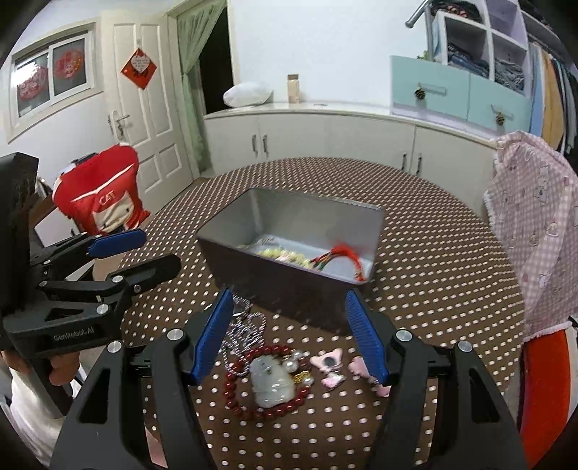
Q1. How much is the width of the metal box (centimetres)? Reply in plain English.
A1. That'd be about 12 cm.

Q2. Straight-line distance, the metal box at (289, 231) to the pale jade pendant at (271, 383) (centimetres)? Reply in plain English.
A2. About 16 cm apart.

Q3. depth check: the metal box vs the pale jade pendant, which is farther
Reply in plain English.
A3. The metal box sits farther back.

